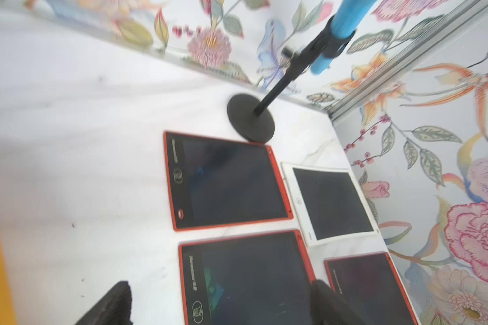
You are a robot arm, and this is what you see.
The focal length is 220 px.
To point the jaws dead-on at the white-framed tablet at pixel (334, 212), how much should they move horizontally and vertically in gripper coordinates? Move the gripper 23.1cm to the right and 19.4cm down.
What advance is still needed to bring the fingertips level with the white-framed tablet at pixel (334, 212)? 30.8cm forward.
